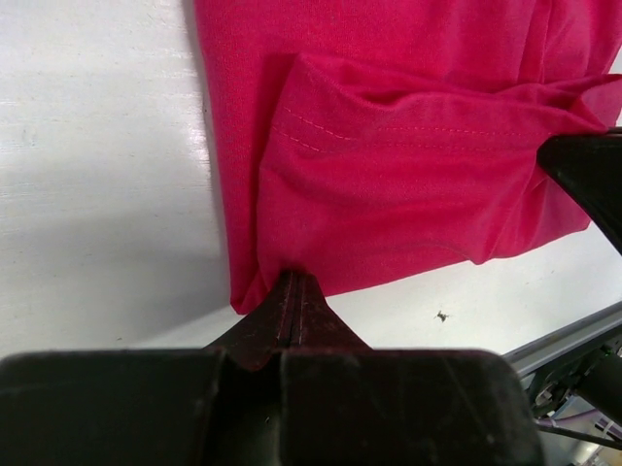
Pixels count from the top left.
[INFO] the surface at (x=234, y=136) depth (from camera): 11.0 centimeters.
[INFO] sensor-to-surface at (x=356, y=206) distance: 13.3 centimeters.
[INFO] the surface at (x=146, y=88) range from camera: 9.8 centimeters.
[INFO] distance between the surface at (x=584, y=205) and the surface at (x=378, y=204): 8.5 centimeters.
[INFO] distance from camera to the surface at (x=378, y=204): 13.6 centimeters.
